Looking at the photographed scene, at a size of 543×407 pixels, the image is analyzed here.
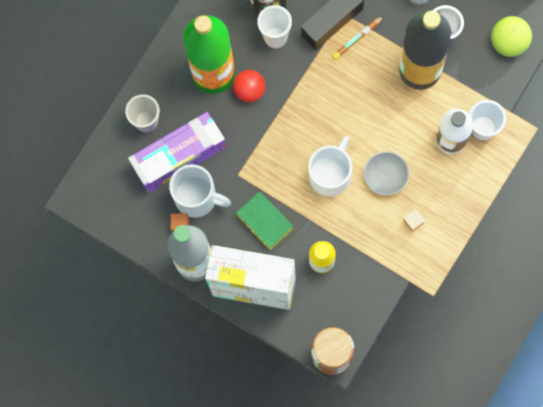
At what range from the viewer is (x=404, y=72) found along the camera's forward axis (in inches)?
117.25

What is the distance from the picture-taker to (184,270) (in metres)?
2.842

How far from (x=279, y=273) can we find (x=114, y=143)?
1.675ft

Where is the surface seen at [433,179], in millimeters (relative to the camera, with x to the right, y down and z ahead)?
(329, -49, 2988)

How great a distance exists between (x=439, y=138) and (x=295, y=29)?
0.388 metres

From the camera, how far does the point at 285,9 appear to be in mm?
2975

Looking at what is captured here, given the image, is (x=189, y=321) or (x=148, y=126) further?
(x=189, y=321)

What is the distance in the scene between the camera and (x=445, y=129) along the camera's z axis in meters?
2.885

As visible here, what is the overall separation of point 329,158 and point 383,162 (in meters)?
0.111

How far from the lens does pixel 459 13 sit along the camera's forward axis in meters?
2.968

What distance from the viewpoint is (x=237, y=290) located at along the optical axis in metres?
2.817

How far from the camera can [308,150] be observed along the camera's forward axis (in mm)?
3009

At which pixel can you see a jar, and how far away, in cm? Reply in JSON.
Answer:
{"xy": [333, 351], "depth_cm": 279.9}

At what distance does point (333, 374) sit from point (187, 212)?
1.435 feet

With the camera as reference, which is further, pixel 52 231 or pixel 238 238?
pixel 52 231

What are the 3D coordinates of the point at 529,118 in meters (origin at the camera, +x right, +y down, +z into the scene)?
(0.674, -0.223, 3.837)

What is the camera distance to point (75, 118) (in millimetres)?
3872

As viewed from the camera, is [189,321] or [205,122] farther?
[189,321]
